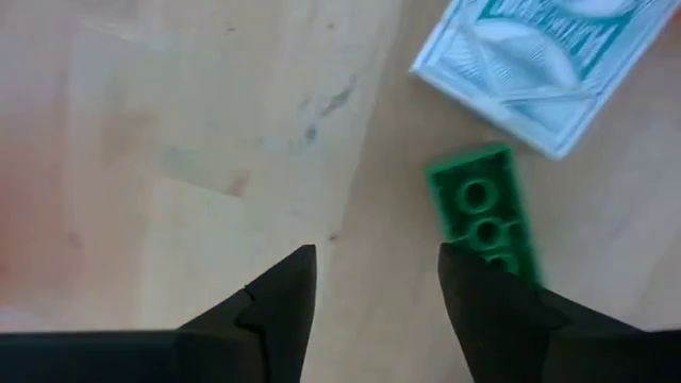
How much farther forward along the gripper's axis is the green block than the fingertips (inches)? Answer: 1.0
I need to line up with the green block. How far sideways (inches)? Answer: right 1.8
